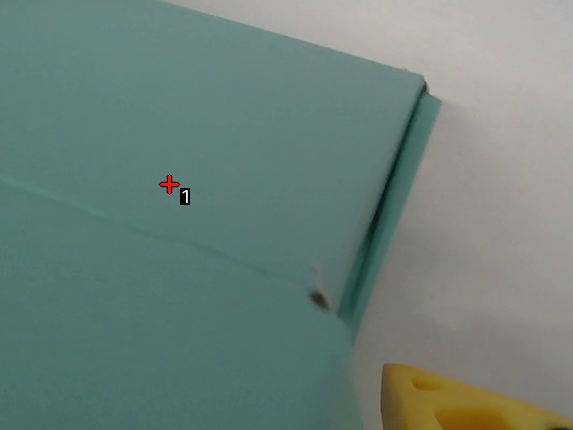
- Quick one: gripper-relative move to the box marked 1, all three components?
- 5.0 cm to the left, 2.6 cm up, 5.9 cm forward
